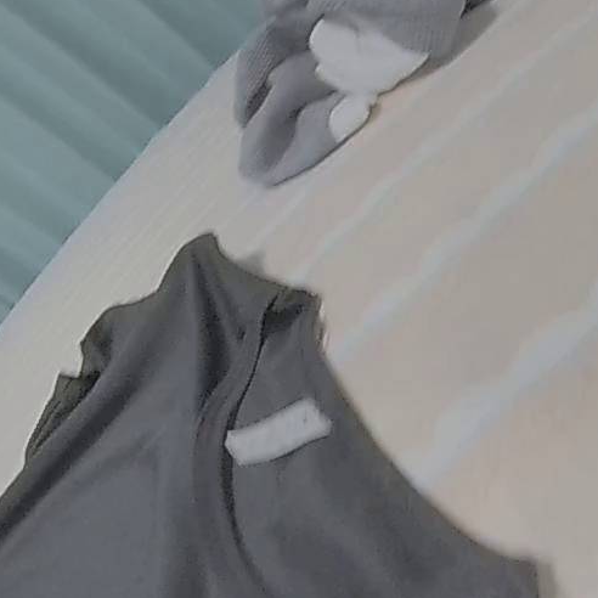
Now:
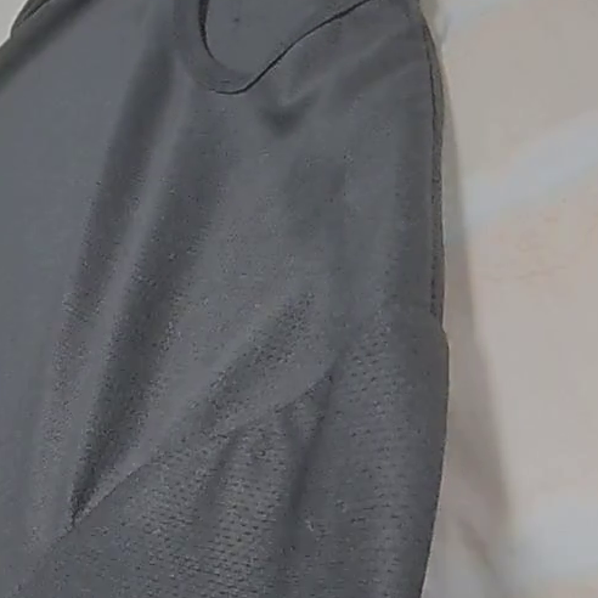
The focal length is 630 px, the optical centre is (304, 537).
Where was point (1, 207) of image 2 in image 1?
out of view
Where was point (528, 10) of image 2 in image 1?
out of view
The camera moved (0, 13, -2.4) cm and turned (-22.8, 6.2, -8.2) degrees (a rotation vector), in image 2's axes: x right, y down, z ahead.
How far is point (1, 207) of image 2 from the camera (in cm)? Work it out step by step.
Match in image 1: out of view, so can't triangulate
Estimated depth ≈ 26.6 cm
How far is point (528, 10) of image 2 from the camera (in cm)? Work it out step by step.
Match in image 1: out of view, so can't triangulate
Estimated depth ≈ 13.0 cm
